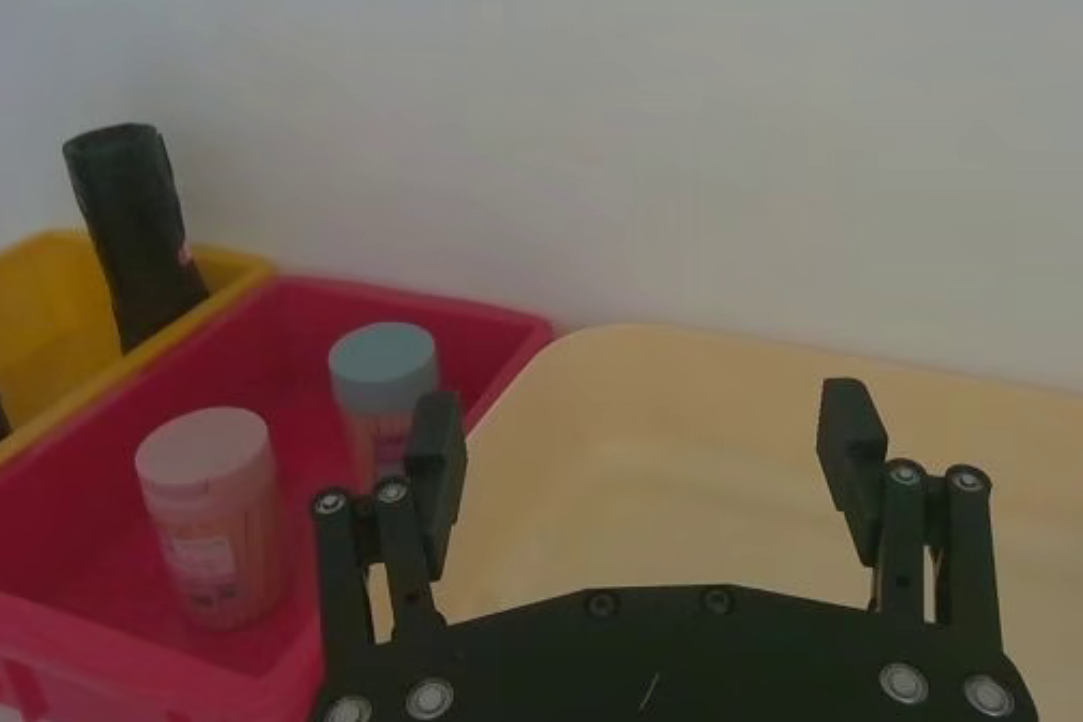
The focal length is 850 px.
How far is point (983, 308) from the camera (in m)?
0.38
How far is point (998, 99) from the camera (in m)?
0.34
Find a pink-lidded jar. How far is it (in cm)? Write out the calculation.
Location: (205, 467)
Edges: (192, 414), (247, 622)
Apparent size = sqrt((247 - 192)**2 + (622 - 414)**2) = 215 px
Actual size ~ 9.0 cm
Depth = focal length * actual size / apparent size = 850 * 9.0 / 215 = 35.6 cm
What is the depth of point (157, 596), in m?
0.36
